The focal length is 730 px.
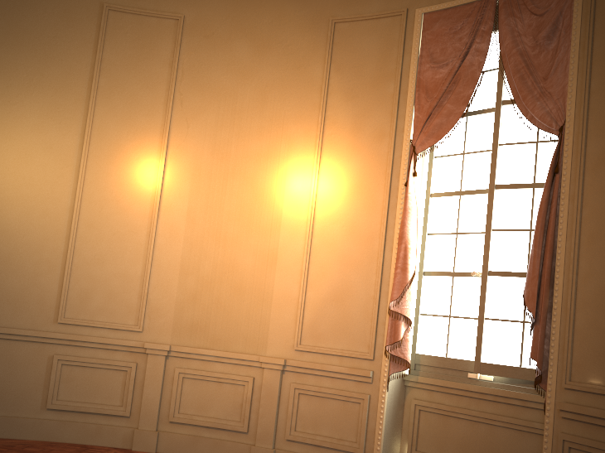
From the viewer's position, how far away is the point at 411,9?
5.95 m

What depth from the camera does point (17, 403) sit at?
6001 mm

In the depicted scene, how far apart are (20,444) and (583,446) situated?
4167 mm

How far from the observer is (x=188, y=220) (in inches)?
249

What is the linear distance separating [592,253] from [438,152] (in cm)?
176

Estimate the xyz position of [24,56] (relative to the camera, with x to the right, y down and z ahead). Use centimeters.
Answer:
(-237, -145, 627)

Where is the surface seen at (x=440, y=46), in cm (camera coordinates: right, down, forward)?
(106, -138, 570)

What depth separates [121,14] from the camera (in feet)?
21.4

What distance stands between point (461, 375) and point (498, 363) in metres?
0.38

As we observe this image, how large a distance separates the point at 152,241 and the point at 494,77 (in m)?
3.09

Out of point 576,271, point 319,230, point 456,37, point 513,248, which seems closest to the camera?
point 576,271

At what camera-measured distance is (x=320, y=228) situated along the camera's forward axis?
6.02 meters

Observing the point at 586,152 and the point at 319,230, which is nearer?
the point at 586,152

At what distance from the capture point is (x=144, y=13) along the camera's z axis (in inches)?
258

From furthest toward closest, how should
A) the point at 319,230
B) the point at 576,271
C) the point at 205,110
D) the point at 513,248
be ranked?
the point at 205,110, the point at 319,230, the point at 513,248, the point at 576,271

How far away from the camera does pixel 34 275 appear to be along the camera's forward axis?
6.14 metres

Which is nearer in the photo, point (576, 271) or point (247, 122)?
point (576, 271)

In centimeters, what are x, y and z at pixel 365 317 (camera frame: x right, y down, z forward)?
(49, 71, 569)

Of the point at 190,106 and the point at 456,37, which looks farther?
the point at 190,106

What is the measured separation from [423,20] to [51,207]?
3.44 metres

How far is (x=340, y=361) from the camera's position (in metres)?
5.74

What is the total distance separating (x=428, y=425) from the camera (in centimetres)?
547

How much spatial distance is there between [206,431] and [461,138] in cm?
313
